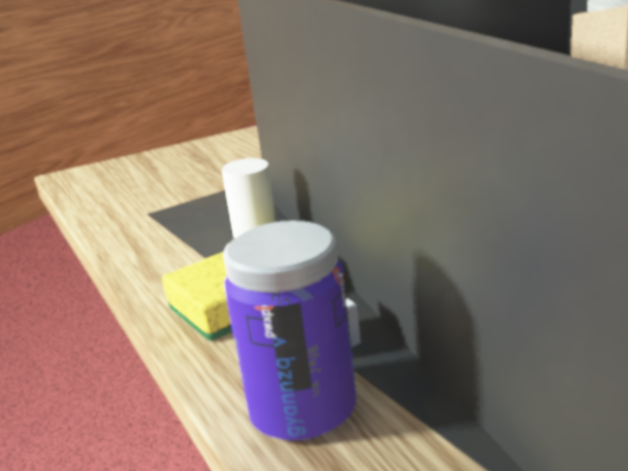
Distance (the jar at column 291, row 328, the cylinder at column 249, row 195)	24.0 centimeters
the spot at pixel column 407, row 245 to the spot at pixel column 499, row 281 dist	10.4 centimeters
the spot at pixel column 286, row 288 camera depth	36.8 centimeters
the jar at column 291, row 328 z distance from camera	37.6 centimeters
the spot at pixel column 285, row 400 to the spot at pixel column 286, row 288 dist	7.0 centimeters
the spot at pixel column 407, row 245 depth (from camera)	43.9 centimeters
estimated depth of the cylinder at column 249, row 195	59.7 centimeters
